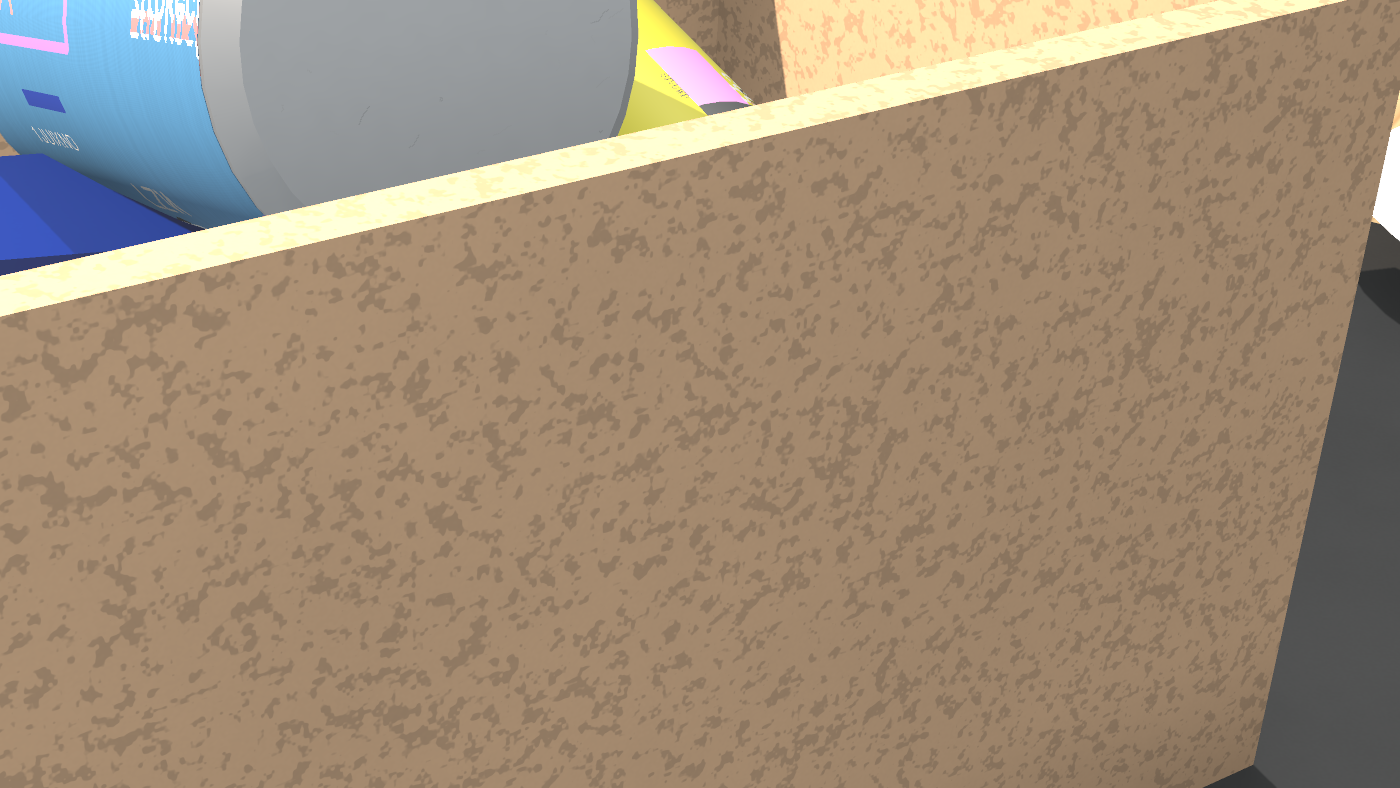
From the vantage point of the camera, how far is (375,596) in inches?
13.44

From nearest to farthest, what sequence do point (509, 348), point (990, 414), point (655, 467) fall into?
point (509, 348) → point (655, 467) → point (990, 414)

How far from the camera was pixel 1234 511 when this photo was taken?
17.89 inches

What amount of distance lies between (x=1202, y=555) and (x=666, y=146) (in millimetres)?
165

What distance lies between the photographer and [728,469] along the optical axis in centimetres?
37.1

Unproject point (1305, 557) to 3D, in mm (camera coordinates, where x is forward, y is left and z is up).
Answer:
(568, -142, -38)

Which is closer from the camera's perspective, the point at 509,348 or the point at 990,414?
the point at 509,348

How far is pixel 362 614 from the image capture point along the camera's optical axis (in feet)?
1.120

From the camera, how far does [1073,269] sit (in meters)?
0.396

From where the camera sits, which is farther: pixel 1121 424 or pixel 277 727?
pixel 1121 424

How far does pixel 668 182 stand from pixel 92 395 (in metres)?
0.085

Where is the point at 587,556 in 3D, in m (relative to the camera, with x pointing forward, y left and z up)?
(0.362, 0.017, -0.024)

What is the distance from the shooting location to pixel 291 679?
1.113 ft

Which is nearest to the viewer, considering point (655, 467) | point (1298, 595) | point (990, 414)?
point (655, 467)

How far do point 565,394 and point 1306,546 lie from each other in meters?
0.282

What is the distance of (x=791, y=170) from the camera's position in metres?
0.350

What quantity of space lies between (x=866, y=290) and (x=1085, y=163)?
0.044m

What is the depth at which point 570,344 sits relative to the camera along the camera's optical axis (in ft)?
1.118

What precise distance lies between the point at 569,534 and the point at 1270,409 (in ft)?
0.503

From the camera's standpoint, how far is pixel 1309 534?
577 mm

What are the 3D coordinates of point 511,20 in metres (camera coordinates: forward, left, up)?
(0.363, 0.028, 0.056)

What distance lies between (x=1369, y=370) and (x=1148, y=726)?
0.212 metres

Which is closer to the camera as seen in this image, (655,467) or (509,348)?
(509,348)
